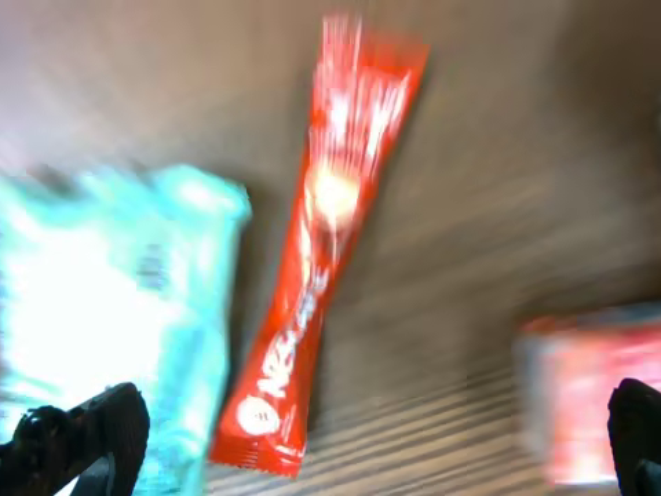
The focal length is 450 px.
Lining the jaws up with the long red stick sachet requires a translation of 0.019 m left and 0.002 m up.
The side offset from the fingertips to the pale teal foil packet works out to 0.102 m left.
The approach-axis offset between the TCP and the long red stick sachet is 0.072 m.
